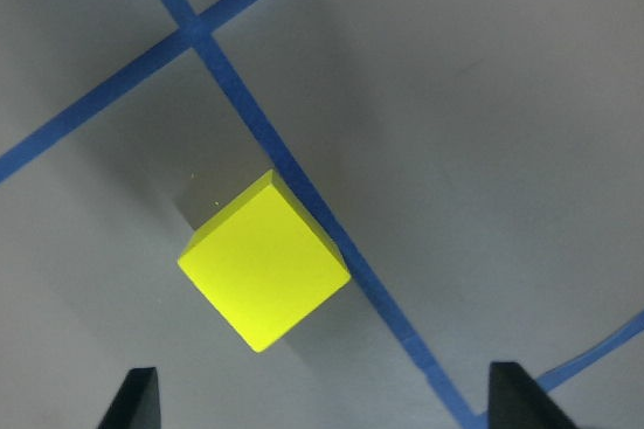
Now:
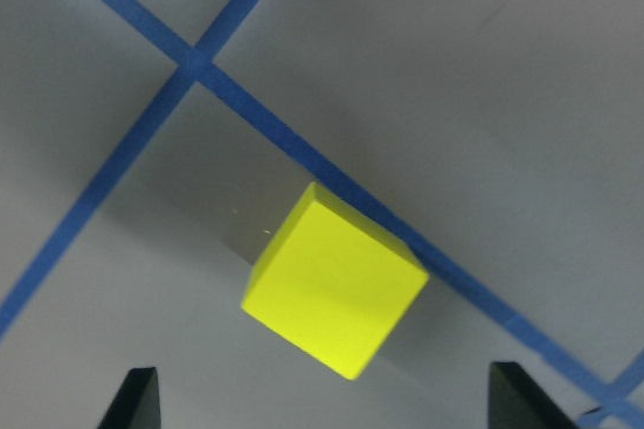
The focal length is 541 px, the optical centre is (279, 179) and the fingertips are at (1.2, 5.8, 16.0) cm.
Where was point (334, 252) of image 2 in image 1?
[274, 235]
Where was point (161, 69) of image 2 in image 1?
[162, 26]
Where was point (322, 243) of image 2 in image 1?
[265, 225]
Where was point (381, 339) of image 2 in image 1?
[293, 323]
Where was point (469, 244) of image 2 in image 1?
[392, 262]
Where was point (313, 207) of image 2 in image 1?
[267, 190]
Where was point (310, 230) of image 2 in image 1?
[258, 210]
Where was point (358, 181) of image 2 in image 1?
[311, 180]
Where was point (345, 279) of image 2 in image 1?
[276, 262]
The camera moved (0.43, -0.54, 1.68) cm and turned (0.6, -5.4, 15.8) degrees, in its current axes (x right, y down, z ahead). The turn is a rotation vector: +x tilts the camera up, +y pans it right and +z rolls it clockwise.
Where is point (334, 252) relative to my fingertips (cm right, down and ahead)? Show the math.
In image 1: (274, 235)
Lens distortion: small
With the camera's turn undone = (274, 235) rotated by (-0.6, 5.4, -15.8) degrees = (341, 233)
Disparity in y = 233 - 252 = -19 px
Pixels from centre = 233 - 179 = 54 px
Depth = (focal length * move down - pixels from centre * move ahead) / disparity = (541 * (-0.54) - 54 * 1.68) / (-19) = (-292.14 - 90.72) / (-19) = -382.86 / (-19) = 20.2 cm
Right of the camera = (x - centre x) * depth / focal length = (334 - 279) * 20.2 / 541 = 2.1 cm
Down from the camera = (y - centre y) * depth / focal length = (252 - 179) * 20.2 / 541 = 2.7 cm
Offset = (right, down, depth) - fingertips = (2.1, 2.7, 20.2) - (1.2, 5.8, 16.0) = (0.9, -3.1, 4.2) cm
Would the fingertips close on that exact spot? no
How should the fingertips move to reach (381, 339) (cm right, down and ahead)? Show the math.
In image 1: (293, 323)
Lens distortion: small
With the camera's turn undone = (293, 323) rotated by (-0.6, 5.4, -15.8) degrees = (384, 314)
Disparity in y = 314 - 339 = -25 px
Pixels from centre = 314 - 179 = 135 px
Depth = (focal length * move down - pixels from centre * move ahead) / disparity = (541 * (-0.54) - 135 * 1.68) / (-25) = (-292.14 - 226.8) / (-25) = -518.94 / (-25) = 20.8 cm
Right of the camera = (x - centre x) * depth / focal length = (381 - 279) * 20.8 / 541 = 3.9 cm
Down from the camera = (y - centre y) * depth / focal length = (339 - 179) * 20.8 / 541 = 6.2 cm
Offset = (right, down, depth) - fingertips = (3.9, 6.2, 20.8) - (1.2, 5.8, 16.0) = (2.7, 0.4, 4.8) cm
Would the fingertips close on that exact spot? no
